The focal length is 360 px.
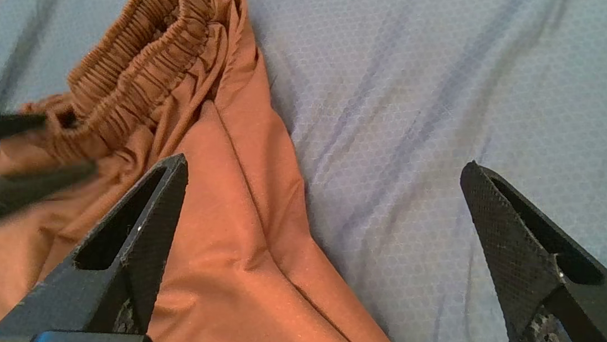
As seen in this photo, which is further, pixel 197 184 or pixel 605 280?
pixel 197 184

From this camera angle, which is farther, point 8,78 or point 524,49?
point 8,78

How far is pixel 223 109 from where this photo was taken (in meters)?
0.300

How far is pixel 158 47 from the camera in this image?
0.285 metres

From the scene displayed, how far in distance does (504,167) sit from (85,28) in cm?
43.2

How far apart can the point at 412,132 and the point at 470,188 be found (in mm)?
173

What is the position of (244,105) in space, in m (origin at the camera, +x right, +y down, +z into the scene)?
(-0.049, -0.055, 0.297)

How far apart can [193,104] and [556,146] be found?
10.93 inches

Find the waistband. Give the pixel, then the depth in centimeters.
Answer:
(139, 62), 28.4 centimeters

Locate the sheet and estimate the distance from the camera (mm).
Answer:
(438,118), 276 mm

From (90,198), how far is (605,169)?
38.2 cm

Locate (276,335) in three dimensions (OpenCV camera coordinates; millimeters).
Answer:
(-19, 115, 245)

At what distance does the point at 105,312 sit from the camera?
65mm

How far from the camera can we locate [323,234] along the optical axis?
0.273 metres

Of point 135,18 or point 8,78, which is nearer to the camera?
point 135,18

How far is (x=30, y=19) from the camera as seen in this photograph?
40.8 cm

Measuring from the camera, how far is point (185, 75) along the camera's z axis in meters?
0.303

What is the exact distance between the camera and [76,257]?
0.073 metres

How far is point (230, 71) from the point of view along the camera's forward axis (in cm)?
31.2
